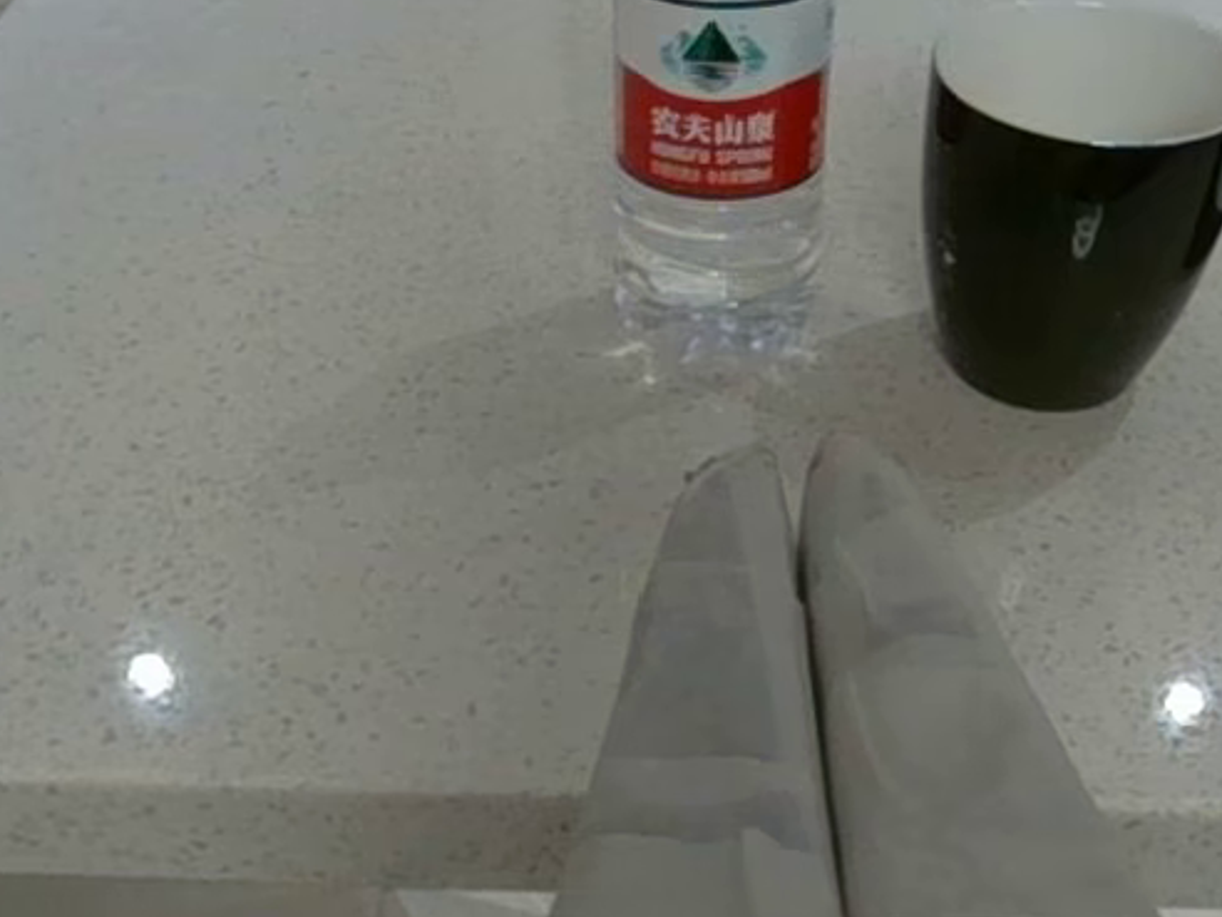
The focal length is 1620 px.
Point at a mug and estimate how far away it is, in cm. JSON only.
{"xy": [1089, 95], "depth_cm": 48.1}
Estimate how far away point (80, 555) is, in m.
0.44
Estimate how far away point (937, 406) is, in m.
0.50
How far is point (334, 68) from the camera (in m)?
0.66
